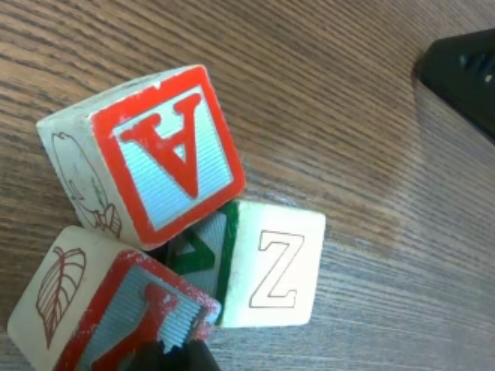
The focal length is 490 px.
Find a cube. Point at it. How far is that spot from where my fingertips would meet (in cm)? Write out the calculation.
Where the fingertips would meet: at (171, 366), depth ≈ 9.5 cm
Cube: at (140, 149), depth ≈ 9.4 cm
Ahead = object depth - fingertip depth = 9.4 - 9.5 = -0.1 cm
Right of the fingertips ≈ -0.6 cm
Down from the fingertips ≈ -4.2 cm
Straight-line distance = √(ahead² + right² + down²) = √((-0.1)² + (-0.6)² + (-4.2)²) = 4.2 cm
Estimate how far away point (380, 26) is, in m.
0.180
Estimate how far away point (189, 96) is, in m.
0.099
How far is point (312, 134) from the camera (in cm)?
16.4
